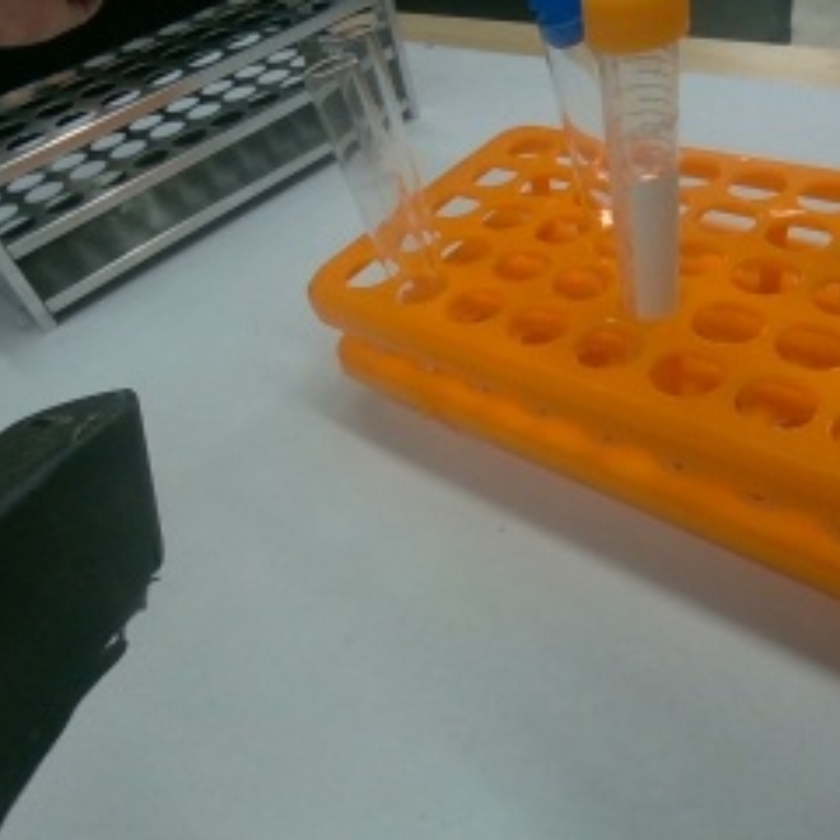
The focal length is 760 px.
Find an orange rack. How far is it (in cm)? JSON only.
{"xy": [736, 411], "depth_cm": 17.4}
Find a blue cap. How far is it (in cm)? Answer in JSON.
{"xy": [565, 36], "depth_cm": 18.5}
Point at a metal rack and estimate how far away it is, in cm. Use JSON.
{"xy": [82, 169], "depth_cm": 34.8}
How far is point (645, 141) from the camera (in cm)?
16.8
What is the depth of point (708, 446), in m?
0.173
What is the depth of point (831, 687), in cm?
17.3
